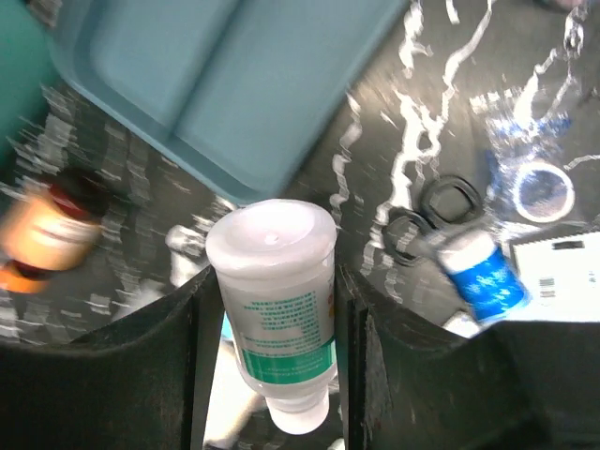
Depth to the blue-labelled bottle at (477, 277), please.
Estimated at 190 mm.
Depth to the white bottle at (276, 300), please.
Estimated at 118 mm.
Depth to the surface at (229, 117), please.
Estimated at 231 mm.
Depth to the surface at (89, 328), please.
Estimated at 302 mm.
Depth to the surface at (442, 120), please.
Estimated at 208 mm.
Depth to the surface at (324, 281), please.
Estimated at 124 mm.
